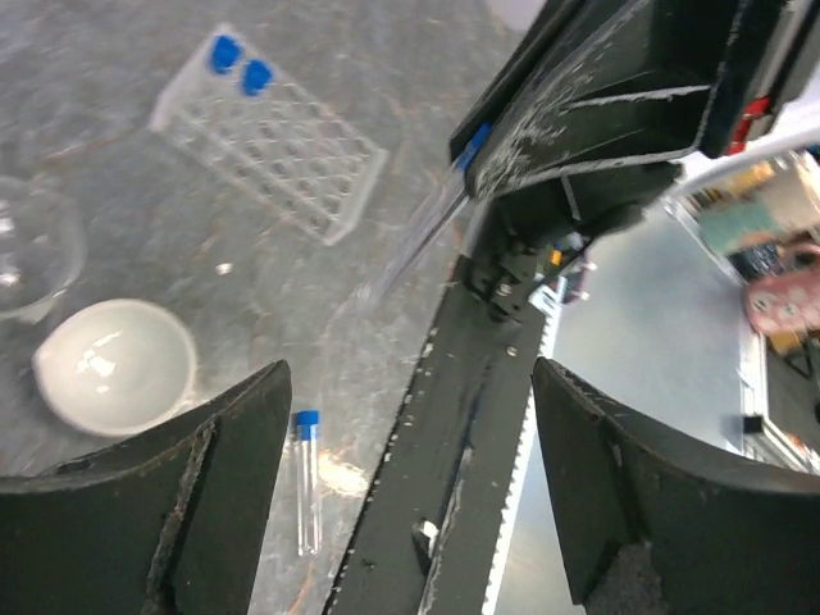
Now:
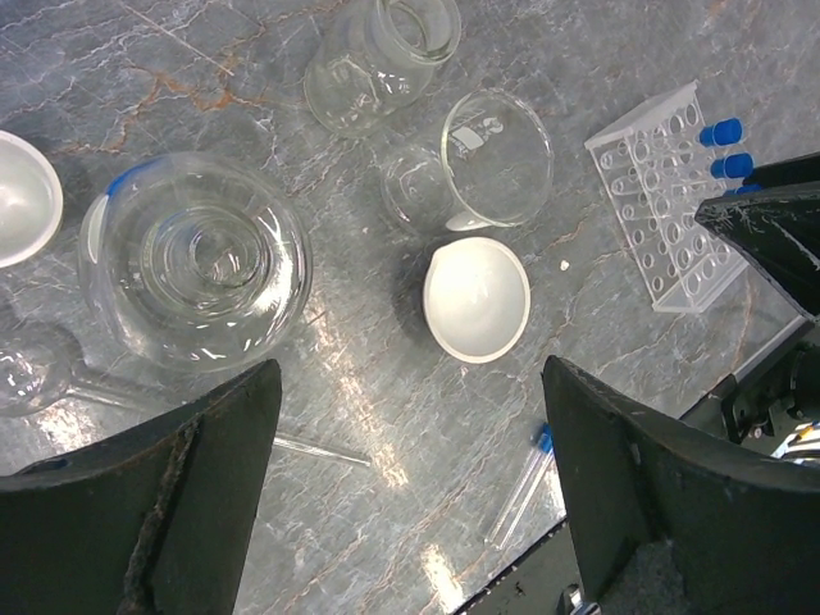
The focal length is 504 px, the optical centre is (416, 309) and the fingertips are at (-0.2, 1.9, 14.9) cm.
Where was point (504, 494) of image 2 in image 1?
[295, 501]
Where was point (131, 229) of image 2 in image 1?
out of view
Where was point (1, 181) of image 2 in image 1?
out of view
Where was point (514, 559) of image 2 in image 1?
[346, 543]
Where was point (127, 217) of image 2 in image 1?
out of view
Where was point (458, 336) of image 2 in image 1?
[126, 411]
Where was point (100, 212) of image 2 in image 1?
out of view
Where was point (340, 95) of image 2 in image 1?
out of view
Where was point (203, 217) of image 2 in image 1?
out of view
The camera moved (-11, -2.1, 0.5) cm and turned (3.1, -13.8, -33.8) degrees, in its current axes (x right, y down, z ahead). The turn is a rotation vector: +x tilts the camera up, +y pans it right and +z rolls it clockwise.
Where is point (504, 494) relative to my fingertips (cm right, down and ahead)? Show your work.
In image 1: (295, 501)
Lens distortion: small
Corrected for the turn = (295, 501) rotated by (-3.1, 13.8, 33.8) degrees = (321, 457)
Parallax in x = 321 - 504 = -183 px
Pixels from centre = 321 - 416 = -95 px
Depth = (focal length * move right - pixels from centre * move ahead) / parallax = (504 * (-11) - (-95) * 0.5) / (-183) = (-5544 - (-47.5)) / (-183) = -5496.5 / (-183) = 30.0 cm
Right of the camera = (x - centre x) * depth / focal length = (504 - 416) * 30.0 / 504 = 5.2 cm
Down from the camera = (y - centre y) * depth / focal length = (494 - 309) * 30.0 / 504 = 11.0 cm
From the fingertips = (right, down, depth) - fingertips = (5.2, 11.0, 30.0) - (-0.2, 1.9, 14.9) = (5.4, 9.1, 15.1) cm
Between the fingers? no
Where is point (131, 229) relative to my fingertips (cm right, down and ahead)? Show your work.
In image 1: out of view, so can't triangulate
Estimated depth ~ 15.9 cm
Right of the camera = (x - centre x) * depth / focal length = (131 - 416) * 15.9 / 504 = -9.0 cm
Down from the camera = (y - centre y) * depth / focal length = (229 - 309) * 15.9 / 504 = -2.5 cm
From the fingertips = (right, down, depth) - fingertips = (-9.0, -2.5, 15.9) - (-0.2, 1.9, 14.9) = (-8.8, -4.4, 1.0) cm
Between the fingers? no
